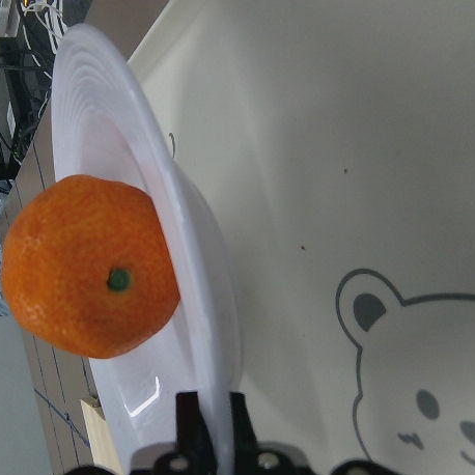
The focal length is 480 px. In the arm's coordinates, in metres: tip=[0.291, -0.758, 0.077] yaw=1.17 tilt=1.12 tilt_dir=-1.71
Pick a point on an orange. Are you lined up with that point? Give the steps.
Orange: pixel (90, 284)
Going straight down, the gripper lands at: (371, 366)
Offset right in the picture ≈ -0.038 m
Offset up in the picture ≈ 0.041 m
Picture right, in the arm's axes = (cos(yaw), sin(yaw)) = (cos(1.17), sin(1.17)) = (0.390, 0.921)
Picture up, in the arm's axes = (-sin(yaw), cos(yaw)) = (-0.921, 0.390)
Move = offset right × picture right + offset up × picture up = -0.038 × (0.390, 0.921) + 0.041 × (-0.921, 0.390) = (-0.053, -0.019) m
Target = tip + move = (0.291, -0.758) + (-0.053, -0.019) = (0.238, -0.777) m
Distance to move = √((-0.053)² + (-0.019)²) = 0.056 m
Lined up (within 0.02 m)? 0.056 ≥ 0.02, so no
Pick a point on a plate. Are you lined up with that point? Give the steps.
Plate: pixel (106, 134)
Going straight down, the gripper lands at: (371, 366)
Offset right in the picture ≈ -0.109 m
Offset up in the picture ≈ 0.085 m
Picture right, in the arm's axes = (cos(yaw), sin(yaw)) = (cos(1.17), sin(1.17)) = (0.390, 0.921)
Picture up, in the arm's axes = (-sin(yaw), cos(yaw)) = (-0.921, 0.390)
Move = offset right × picture right + offset up × picture up = -0.109 × (0.390, 0.921) + 0.085 × (-0.921, 0.390) = (-0.121, -0.067) m
Target = tip + move = (0.291, -0.758) + (-0.121, -0.067) = (0.170, -0.825) m
Distance to move = √((-0.121)² + (-0.067)²) = 0.138 m
Lined up (within 0.02 m)? 0.138 ≥ 0.02, so no
